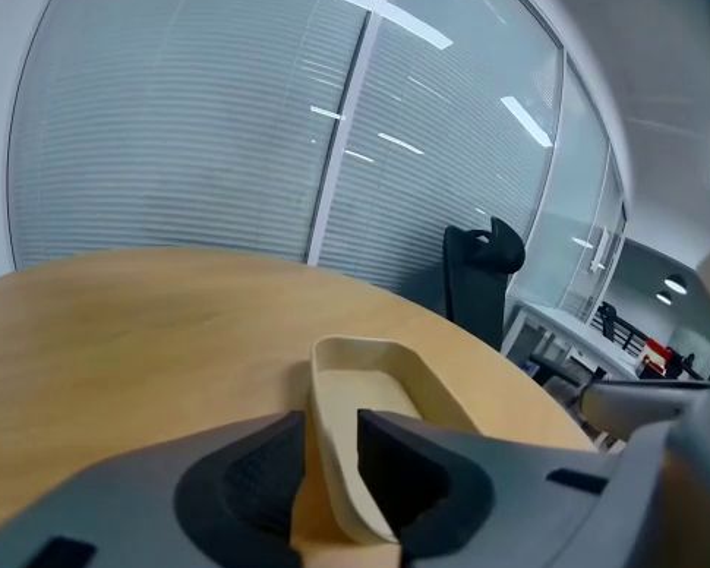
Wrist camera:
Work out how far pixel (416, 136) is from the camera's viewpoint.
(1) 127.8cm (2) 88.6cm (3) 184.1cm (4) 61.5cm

4

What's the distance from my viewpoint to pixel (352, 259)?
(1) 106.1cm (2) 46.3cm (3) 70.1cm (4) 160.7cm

3

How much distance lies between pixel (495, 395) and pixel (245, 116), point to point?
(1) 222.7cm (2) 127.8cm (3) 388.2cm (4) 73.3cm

4

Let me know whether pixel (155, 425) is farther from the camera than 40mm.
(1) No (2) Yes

2

